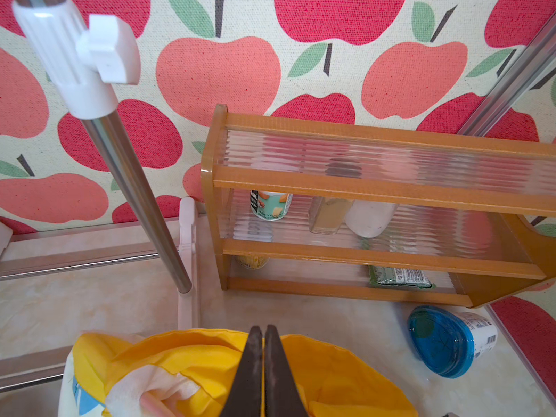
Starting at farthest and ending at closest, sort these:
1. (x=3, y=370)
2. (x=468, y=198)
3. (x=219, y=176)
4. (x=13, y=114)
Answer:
(x=3, y=370), (x=13, y=114), (x=468, y=198), (x=219, y=176)

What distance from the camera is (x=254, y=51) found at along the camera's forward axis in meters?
0.33

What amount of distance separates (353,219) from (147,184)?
10.24 inches

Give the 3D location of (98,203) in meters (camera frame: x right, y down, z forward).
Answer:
(-0.367, -0.011, 0.453)

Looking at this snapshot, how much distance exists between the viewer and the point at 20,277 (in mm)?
394

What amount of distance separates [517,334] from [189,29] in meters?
0.78

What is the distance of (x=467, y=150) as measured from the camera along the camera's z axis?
0.29m

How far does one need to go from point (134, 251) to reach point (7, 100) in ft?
0.92

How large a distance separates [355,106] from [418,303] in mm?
377

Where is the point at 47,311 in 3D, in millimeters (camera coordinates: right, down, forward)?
(-398, 166, 379)

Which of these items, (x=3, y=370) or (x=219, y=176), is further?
(x=3, y=370)

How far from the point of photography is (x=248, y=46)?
1.045 feet

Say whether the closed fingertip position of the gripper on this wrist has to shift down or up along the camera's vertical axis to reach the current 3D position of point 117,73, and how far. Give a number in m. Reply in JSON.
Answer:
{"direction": "up", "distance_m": 0.115}

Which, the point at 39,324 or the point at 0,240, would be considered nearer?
the point at 39,324

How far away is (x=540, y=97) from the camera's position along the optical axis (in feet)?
1.44

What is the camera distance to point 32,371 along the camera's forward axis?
325 millimetres

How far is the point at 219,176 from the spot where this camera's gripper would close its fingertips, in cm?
14.9

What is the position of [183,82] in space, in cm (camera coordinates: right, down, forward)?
(-14.0, -17.3, 33.0)

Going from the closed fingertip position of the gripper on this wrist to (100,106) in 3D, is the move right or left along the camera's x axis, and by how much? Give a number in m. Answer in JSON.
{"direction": "left", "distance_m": 0.100}

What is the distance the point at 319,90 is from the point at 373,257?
0.27 m

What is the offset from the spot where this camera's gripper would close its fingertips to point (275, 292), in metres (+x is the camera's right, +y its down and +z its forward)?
(0.000, 0.099, 0.347)

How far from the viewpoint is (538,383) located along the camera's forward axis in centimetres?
44.3

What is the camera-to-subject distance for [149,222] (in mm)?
226

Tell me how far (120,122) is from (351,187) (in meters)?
0.20

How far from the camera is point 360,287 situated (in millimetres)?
464

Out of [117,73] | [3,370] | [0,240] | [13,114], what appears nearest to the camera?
[117,73]

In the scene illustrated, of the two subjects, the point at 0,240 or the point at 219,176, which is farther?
the point at 0,240
